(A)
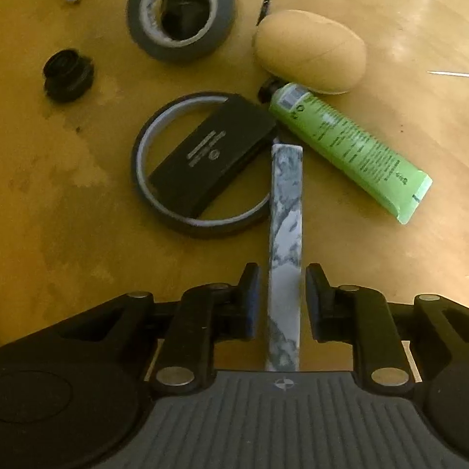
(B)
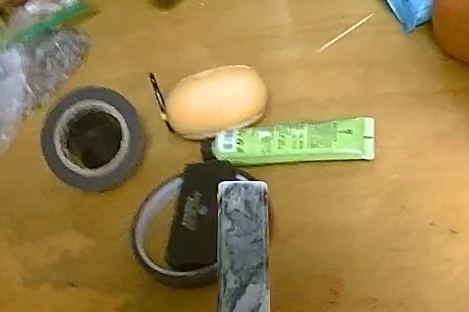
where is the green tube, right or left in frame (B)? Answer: Right.
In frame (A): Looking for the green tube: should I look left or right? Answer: Right.
